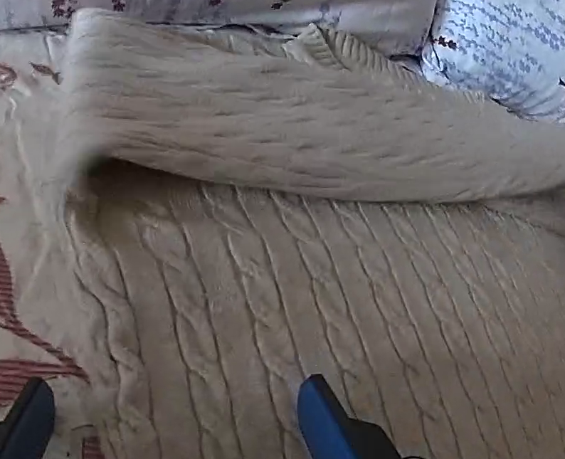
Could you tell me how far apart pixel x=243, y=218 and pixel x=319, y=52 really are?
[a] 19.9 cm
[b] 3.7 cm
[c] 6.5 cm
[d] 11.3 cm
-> [a]
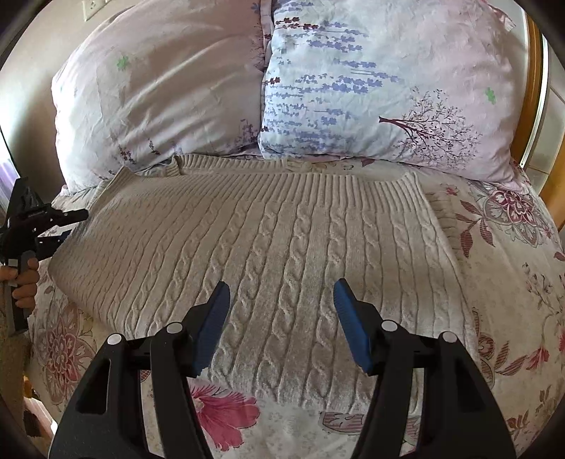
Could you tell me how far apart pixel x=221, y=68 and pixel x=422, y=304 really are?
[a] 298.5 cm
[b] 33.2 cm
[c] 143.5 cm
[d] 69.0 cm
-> [b]
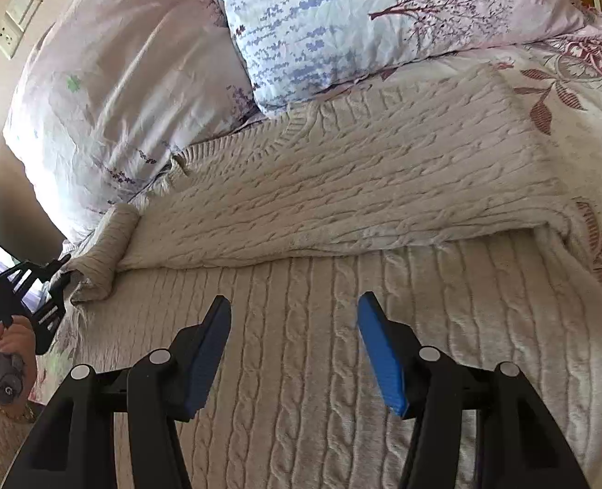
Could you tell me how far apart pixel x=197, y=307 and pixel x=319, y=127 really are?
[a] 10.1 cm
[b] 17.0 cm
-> [b]
